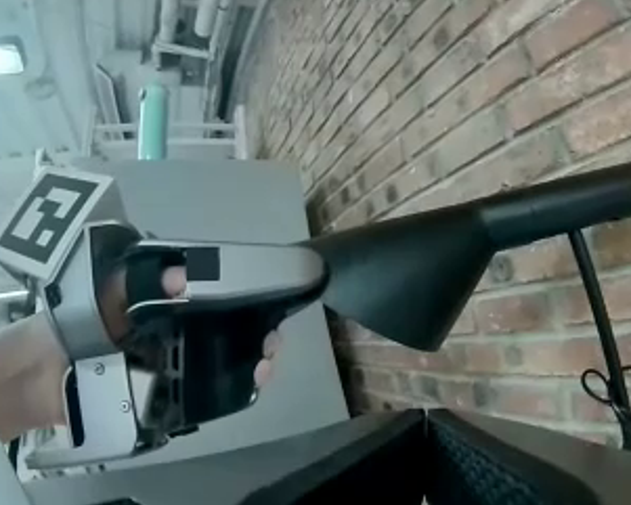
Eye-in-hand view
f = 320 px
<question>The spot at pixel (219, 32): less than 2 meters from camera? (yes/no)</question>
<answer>yes</answer>
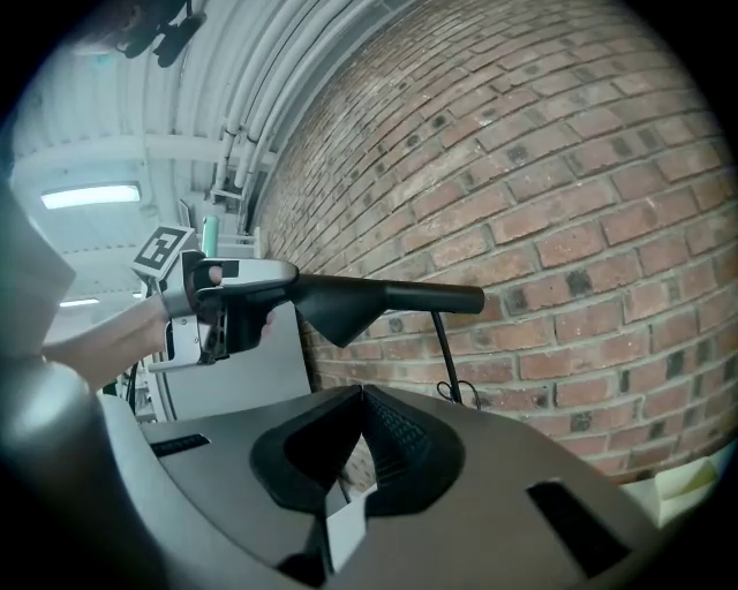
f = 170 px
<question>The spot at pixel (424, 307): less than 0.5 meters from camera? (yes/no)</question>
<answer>yes</answer>
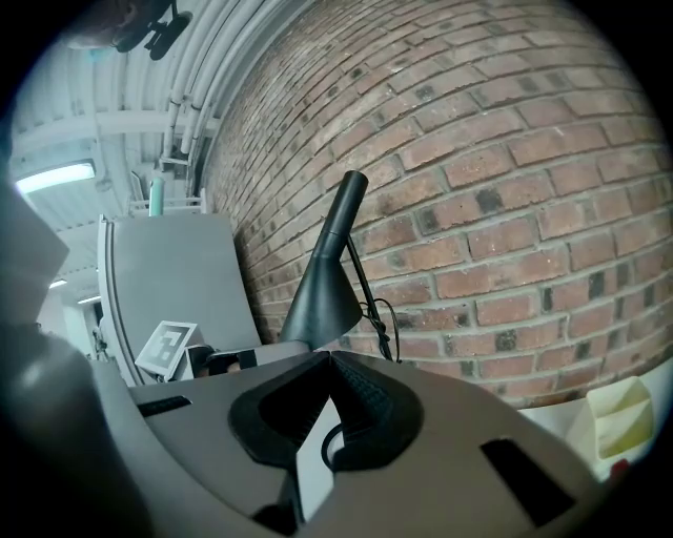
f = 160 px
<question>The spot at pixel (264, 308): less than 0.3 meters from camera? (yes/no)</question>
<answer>no</answer>
